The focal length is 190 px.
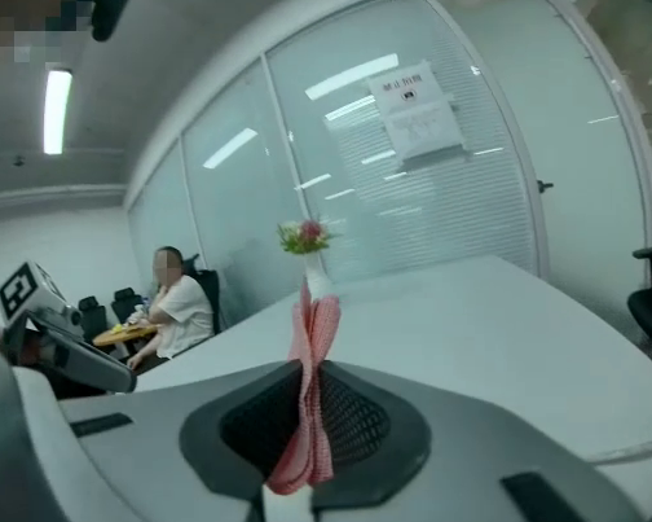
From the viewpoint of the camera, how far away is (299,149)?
3.431 feet

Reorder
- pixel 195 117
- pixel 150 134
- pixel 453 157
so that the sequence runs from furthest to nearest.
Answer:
pixel 150 134 > pixel 195 117 > pixel 453 157

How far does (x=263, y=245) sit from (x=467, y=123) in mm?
1346

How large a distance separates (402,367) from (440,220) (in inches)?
30.72

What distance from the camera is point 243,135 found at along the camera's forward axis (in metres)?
1.184

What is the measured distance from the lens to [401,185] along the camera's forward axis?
88.6 centimetres

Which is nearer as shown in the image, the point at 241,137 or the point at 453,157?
the point at 453,157

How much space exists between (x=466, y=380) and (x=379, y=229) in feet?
2.684

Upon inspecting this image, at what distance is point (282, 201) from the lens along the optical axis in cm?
116.2

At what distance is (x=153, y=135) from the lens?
1700 millimetres

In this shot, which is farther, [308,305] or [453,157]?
[453,157]

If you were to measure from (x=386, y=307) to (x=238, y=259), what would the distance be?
47.63 inches

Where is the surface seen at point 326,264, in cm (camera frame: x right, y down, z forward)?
(0.4, 2.2, 110.7)

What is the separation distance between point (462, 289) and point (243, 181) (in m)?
1.381

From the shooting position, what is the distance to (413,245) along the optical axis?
2.979ft

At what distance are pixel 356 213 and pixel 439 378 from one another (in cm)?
86.7

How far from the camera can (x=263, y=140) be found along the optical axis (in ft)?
3.710

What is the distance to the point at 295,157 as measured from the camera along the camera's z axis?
1.065 metres

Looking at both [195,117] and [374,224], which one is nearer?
[374,224]

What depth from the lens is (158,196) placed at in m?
1.828

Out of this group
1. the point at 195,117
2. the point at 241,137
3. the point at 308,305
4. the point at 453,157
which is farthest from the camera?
the point at 195,117

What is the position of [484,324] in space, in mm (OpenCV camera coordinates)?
(308, 119, 313)

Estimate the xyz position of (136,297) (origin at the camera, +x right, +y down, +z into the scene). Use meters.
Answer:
(-3.118, 0.579, 2.390)
